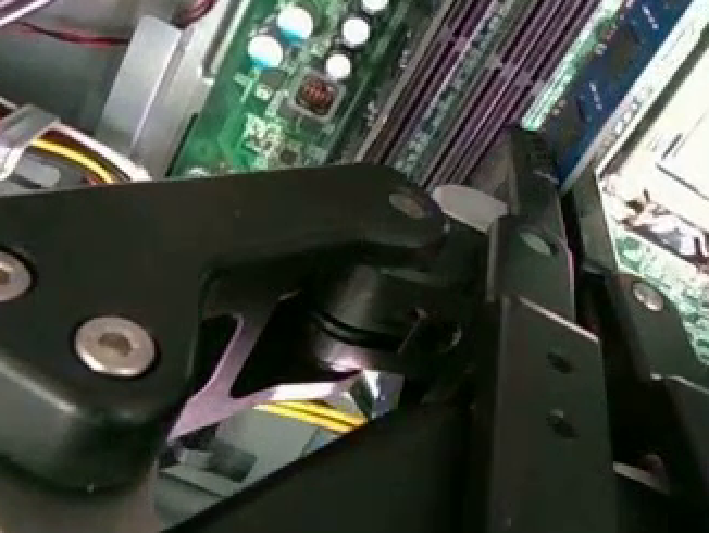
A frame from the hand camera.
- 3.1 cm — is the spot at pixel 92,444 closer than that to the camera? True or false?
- false
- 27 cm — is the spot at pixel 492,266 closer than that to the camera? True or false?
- true
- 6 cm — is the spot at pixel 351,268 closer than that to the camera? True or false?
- false
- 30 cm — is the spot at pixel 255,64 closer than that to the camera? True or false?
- true
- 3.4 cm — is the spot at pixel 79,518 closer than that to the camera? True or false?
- false
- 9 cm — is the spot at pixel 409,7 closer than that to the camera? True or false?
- false
